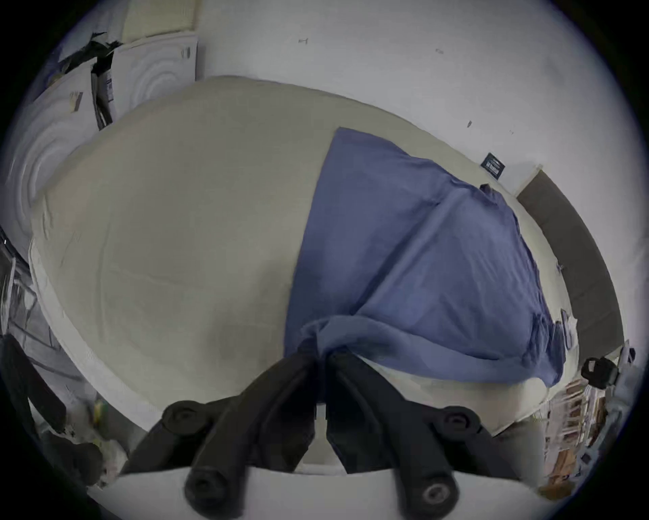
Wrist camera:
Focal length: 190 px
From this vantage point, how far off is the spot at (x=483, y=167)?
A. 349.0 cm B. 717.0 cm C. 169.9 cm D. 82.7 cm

D

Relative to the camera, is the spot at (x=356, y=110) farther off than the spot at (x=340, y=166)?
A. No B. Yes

B

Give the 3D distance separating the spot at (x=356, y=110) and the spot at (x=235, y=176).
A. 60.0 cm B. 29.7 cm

A

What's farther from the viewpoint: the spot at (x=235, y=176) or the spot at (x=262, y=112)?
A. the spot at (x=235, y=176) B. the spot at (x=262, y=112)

B

